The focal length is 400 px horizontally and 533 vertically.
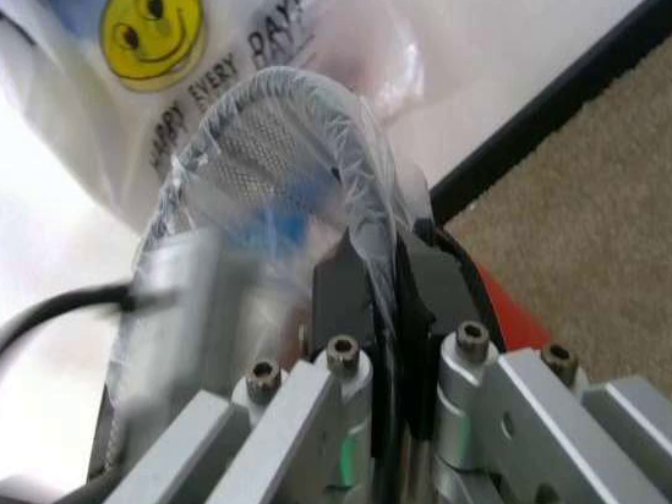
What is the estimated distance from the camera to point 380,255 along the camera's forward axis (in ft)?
0.38

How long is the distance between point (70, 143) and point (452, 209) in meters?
0.41

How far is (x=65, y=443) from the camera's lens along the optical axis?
67.4 centimetres

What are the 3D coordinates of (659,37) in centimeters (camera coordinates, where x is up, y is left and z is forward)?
(17.3, -34.7, 42.4)

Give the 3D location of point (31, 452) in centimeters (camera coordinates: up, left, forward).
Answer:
(-25.8, 52.4, 67.4)

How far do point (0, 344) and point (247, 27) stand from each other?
1.614 ft

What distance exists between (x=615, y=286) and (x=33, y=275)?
0.63 meters

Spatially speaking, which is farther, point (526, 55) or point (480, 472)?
point (526, 55)

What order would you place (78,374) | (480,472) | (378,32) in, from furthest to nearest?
(78,374) → (378,32) → (480,472)

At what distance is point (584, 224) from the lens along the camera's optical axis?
0.41m

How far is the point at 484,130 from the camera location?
1.525 feet

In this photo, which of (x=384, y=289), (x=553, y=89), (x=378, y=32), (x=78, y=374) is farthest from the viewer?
(x=78, y=374)

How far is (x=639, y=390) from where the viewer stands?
7.4 centimetres

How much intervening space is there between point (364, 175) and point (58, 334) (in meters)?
0.57

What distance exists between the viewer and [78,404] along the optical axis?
0.62 meters

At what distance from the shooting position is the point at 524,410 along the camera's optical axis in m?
0.07

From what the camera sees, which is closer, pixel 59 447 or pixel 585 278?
pixel 585 278

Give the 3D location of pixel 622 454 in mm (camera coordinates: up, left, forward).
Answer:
(-23, -44, 61)

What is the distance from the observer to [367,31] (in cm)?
31.0

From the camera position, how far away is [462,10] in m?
0.38

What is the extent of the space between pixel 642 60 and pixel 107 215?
0.60 meters

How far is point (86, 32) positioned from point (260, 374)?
0.33 m

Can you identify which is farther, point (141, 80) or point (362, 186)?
point (141, 80)
